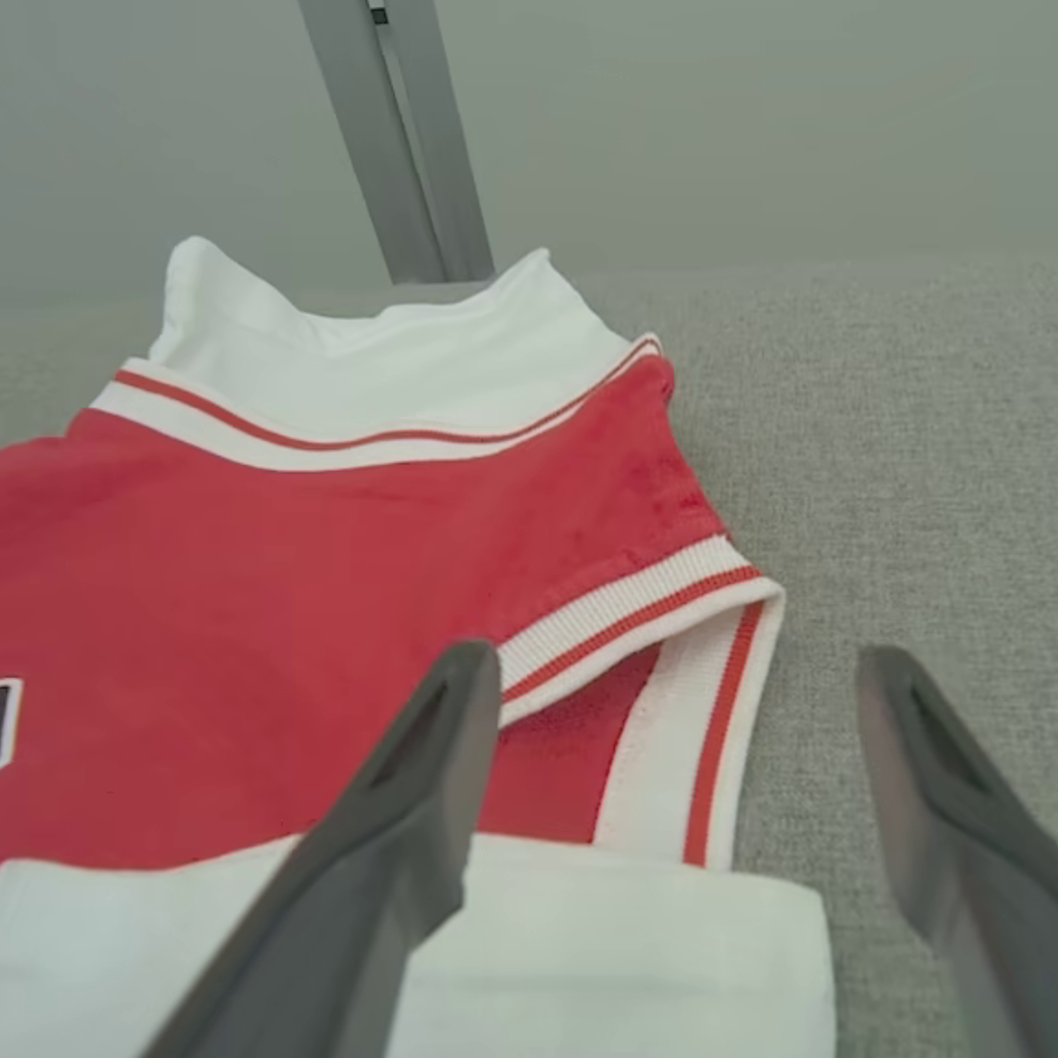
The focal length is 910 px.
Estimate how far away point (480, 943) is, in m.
0.14
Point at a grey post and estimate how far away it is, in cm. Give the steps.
Position in the image: (388, 105)
Opposite edges: (336, 118), (453, 91)
Apparent span = √((453 − 336)² + (118 − 91)²) = 120 px
True span ≈ 7.8 cm
Distance = focal length × true span / apparent span = 910 × 7.8 / 120 = 59.1 cm
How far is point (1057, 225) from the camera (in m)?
0.57
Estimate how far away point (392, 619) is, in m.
0.18
